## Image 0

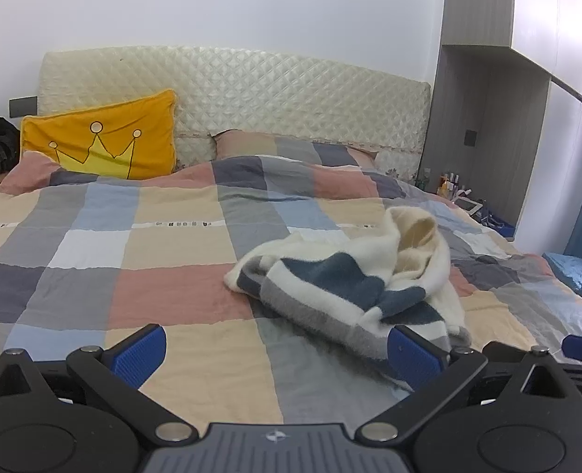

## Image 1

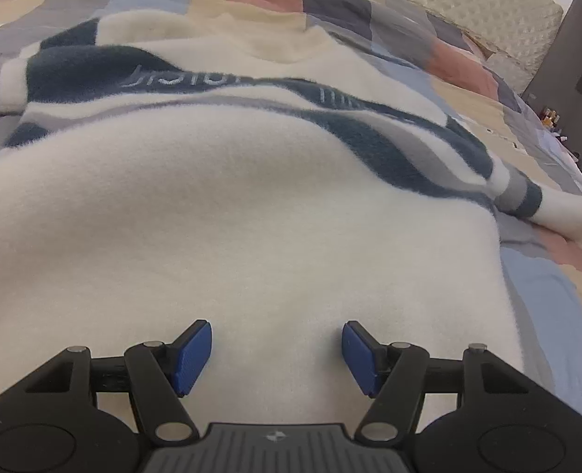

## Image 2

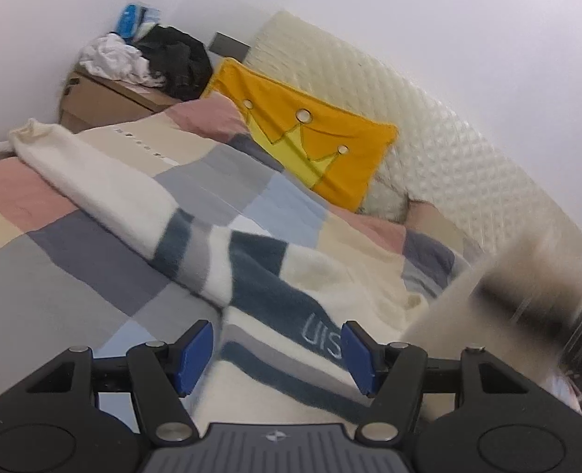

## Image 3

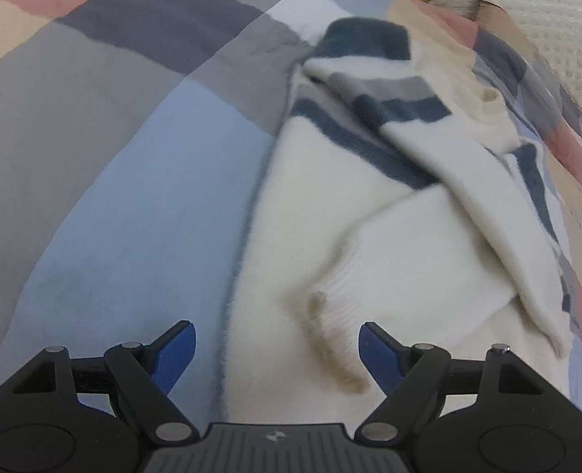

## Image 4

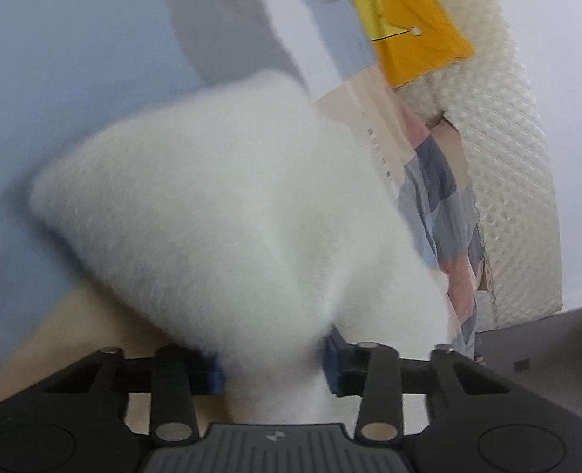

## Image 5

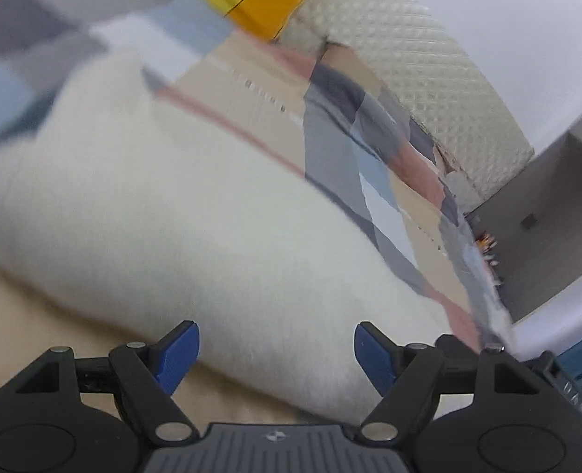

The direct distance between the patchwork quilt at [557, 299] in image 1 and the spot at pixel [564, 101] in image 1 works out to 140.6 cm.
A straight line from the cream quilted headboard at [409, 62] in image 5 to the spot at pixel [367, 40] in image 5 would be 17.5 cm long.
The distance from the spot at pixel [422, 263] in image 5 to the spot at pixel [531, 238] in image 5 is 125.2 cm.
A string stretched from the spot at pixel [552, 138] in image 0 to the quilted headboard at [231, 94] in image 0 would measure 147.8 cm.
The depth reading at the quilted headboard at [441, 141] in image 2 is 114.2 cm.
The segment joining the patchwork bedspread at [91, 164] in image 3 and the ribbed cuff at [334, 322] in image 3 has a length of 19.1 cm.
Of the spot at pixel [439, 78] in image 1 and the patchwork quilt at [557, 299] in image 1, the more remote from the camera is the spot at pixel [439, 78] in image 1.
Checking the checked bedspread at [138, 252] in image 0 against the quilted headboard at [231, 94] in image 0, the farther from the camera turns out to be the quilted headboard.
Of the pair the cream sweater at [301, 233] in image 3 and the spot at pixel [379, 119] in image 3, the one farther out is the spot at pixel [379, 119] in image 3.
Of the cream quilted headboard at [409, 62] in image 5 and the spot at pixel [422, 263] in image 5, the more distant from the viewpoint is the cream quilted headboard at [409, 62] in image 5.
